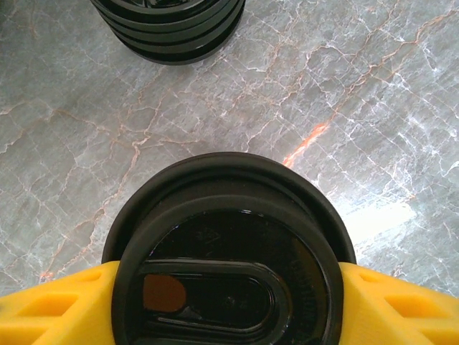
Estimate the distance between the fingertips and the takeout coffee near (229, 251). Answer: 1.7 centimetres
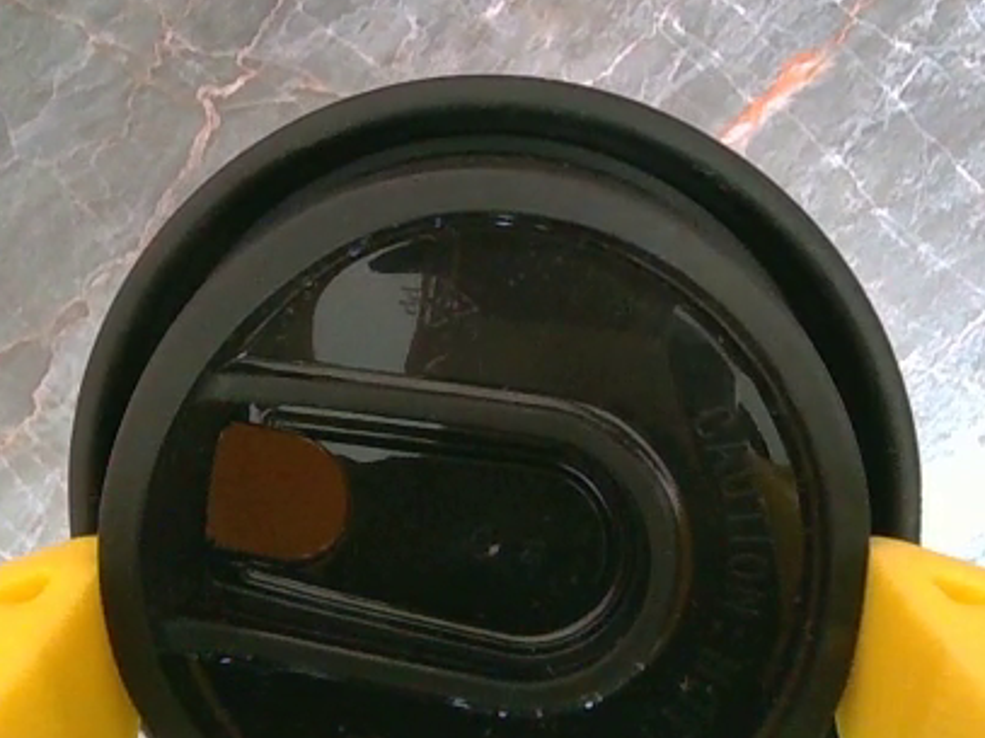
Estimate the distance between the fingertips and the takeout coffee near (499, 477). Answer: 1.4 centimetres
